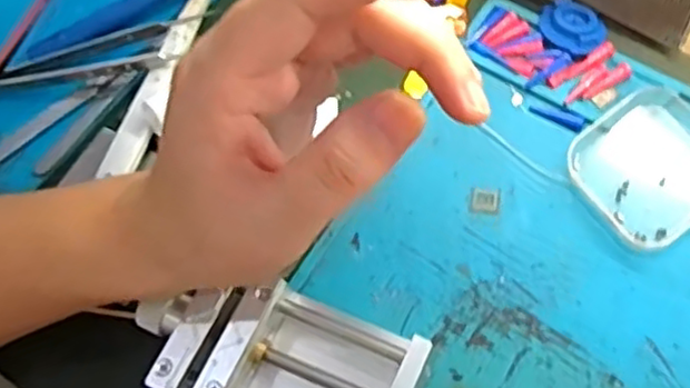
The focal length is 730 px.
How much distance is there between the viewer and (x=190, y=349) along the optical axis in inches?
12.06

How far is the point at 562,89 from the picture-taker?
34.2 cm

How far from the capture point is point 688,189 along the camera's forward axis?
30.9 cm

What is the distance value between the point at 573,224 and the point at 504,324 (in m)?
0.06

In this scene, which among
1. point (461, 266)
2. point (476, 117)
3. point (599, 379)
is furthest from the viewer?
point (461, 266)

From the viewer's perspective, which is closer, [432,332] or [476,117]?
[476,117]

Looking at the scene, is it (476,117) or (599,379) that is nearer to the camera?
(476,117)

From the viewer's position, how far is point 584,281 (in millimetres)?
312

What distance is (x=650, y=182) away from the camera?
0.32 metres

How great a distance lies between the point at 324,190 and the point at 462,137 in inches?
6.07

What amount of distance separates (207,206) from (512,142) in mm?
166

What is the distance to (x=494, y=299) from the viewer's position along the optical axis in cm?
31.7

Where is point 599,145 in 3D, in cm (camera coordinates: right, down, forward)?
(12.1, -2.3, 32.8)

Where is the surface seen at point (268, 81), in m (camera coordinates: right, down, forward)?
(-0.021, -0.034, 0.221)

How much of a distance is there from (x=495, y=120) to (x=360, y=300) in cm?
10.8

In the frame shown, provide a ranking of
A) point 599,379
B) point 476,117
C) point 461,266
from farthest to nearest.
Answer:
1. point 461,266
2. point 599,379
3. point 476,117

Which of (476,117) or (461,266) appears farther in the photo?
(461,266)

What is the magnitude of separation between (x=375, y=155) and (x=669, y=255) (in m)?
0.17

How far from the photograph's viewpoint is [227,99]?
216 mm

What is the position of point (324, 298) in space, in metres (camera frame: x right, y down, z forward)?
(-0.006, 0.046, 0.336)

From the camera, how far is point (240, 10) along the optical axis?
20.9 centimetres

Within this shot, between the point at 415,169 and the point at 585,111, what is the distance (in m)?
0.09

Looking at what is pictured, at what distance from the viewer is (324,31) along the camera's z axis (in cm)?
22.0
